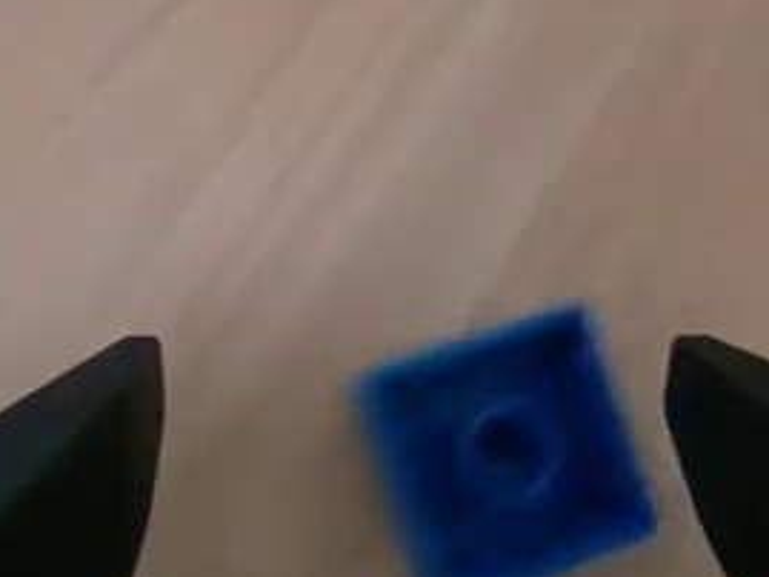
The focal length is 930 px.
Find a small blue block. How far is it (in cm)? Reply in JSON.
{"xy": [495, 427], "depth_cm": 13.5}
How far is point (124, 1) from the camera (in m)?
0.146
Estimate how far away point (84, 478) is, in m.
0.083
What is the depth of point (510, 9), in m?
0.155
